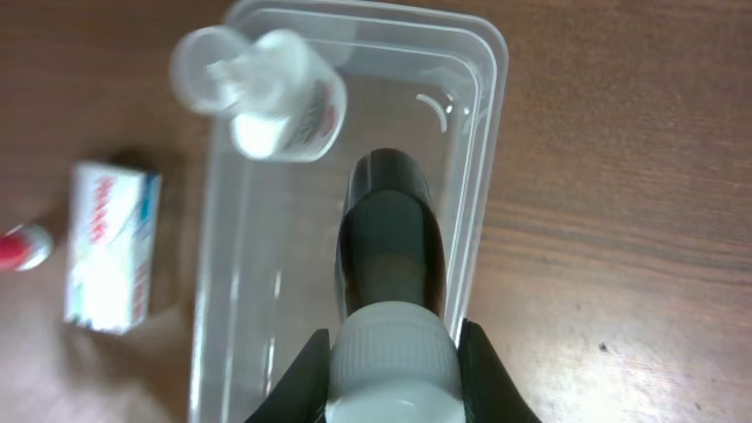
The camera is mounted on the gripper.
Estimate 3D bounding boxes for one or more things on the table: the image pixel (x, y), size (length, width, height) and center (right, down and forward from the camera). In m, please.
- white box: [112, 234]; [0.125, 0.057, 0.029]; [-0.201, 0.027, 0.291] m

